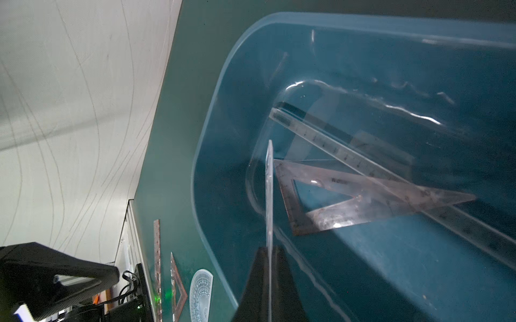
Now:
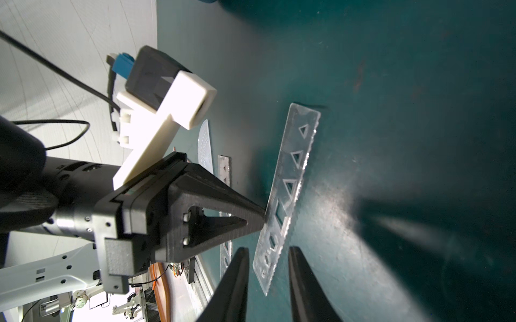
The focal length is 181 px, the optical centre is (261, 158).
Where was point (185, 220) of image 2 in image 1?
out of view
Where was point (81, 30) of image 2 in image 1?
[75, 66]
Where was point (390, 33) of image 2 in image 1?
out of view
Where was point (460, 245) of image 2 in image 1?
out of view
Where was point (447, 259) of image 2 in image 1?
out of view
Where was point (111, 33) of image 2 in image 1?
[112, 73]
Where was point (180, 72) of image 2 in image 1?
moved
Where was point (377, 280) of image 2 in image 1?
out of view
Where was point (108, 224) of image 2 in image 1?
out of view
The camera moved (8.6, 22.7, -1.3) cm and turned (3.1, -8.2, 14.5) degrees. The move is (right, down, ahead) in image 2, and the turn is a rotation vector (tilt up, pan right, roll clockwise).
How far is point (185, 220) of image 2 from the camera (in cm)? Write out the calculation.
Match in image 1: out of view, so can't triangulate
Depth by eye ≈ 13.7 cm
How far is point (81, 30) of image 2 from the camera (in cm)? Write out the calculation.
Match in image 1: (75, 66)
Lens distortion: small, but non-square pixels can throw off triangulation
Depth by eye ≈ 43.2 cm
